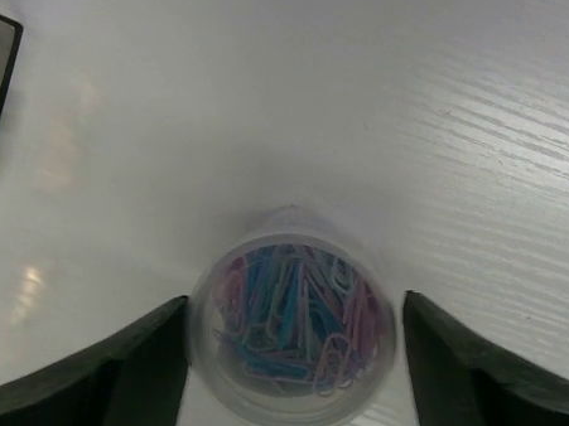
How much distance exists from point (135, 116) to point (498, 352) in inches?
6.16

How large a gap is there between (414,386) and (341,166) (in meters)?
0.082

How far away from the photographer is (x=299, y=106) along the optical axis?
18.2 centimetres

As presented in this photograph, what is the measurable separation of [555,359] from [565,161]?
70 millimetres

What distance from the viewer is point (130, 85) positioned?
0.642ft

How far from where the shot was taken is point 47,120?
20.5 centimetres

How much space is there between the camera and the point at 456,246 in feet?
0.567

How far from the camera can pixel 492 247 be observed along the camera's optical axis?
0.170 metres

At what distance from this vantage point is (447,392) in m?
0.095

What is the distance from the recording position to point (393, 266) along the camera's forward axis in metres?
0.178

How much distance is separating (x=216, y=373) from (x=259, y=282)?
30mm

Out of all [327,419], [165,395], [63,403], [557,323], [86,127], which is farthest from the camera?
[86,127]

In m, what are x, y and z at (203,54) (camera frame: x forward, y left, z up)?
(0.188, 0.029, 0.058)

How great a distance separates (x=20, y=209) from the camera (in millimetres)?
210

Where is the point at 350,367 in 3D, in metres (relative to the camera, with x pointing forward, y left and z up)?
(0.145, -0.019, -0.046)

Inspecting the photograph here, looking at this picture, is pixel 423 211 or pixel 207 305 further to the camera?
pixel 423 211

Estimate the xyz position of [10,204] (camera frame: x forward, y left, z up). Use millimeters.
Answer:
(211, 112, 3)

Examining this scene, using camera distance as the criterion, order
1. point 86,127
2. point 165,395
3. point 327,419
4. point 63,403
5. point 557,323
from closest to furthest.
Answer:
point 63,403 < point 165,395 < point 327,419 < point 557,323 < point 86,127

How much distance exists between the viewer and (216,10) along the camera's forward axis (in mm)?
186

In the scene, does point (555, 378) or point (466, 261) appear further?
point (466, 261)

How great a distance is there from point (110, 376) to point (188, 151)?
0.382 feet

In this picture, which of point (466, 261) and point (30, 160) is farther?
point (30, 160)
